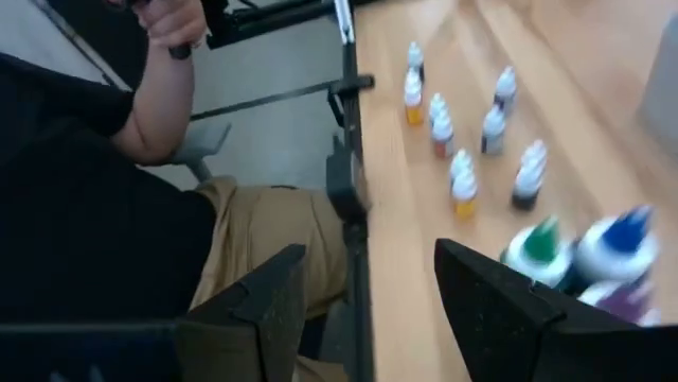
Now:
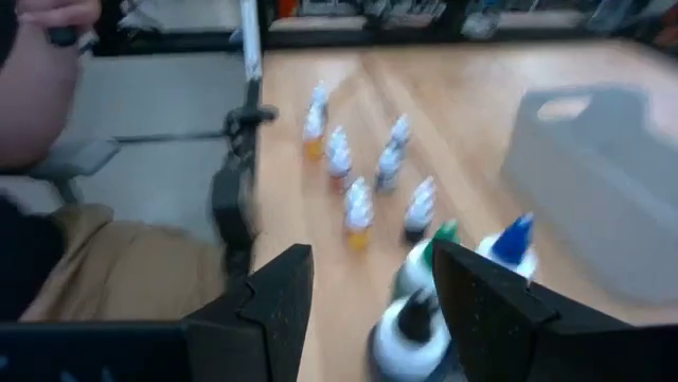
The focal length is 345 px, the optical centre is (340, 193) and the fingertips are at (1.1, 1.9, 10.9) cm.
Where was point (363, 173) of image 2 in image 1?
[468, 136]
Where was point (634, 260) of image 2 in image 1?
out of view
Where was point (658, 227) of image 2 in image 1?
out of view
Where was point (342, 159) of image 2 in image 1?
[443, 127]
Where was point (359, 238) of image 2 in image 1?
[464, 208]
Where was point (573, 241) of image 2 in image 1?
out of view
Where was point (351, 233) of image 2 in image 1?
[456, 204]
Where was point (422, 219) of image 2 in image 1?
[532, 185]
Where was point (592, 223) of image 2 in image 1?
out of view
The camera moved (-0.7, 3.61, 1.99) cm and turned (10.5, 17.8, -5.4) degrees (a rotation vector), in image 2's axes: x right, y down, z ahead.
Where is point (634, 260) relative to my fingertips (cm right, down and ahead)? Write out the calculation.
Same point in image 1: out of view, so can't triangulate
Depth ≈ 23.4 cm
Right of the camera ≈ 20.1 cm
Down from the camera ≈ 4.6 cm
Offset = (right, down, depth) - fingertips = (20.1, 4.6, 23.4) - (1.1, 1.9, 10.9) = (19.0, 2.7, 12.5) cm
Between the fingers? no
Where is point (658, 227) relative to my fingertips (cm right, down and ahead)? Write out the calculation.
Same point in image 1: out of view, so can't triangulate
Depth ≈ 21.4 cm
Right of the camera ≈ 19.9 cm
Down from the camera ≈ 2.1 cm
Offset = (right, down, depth) - fingertips = (19.9, 2.1, 21.4) - (1.1, 1.9, 10.9) = (18.8, 0.2, 10.5) cm
Between the fingers? no
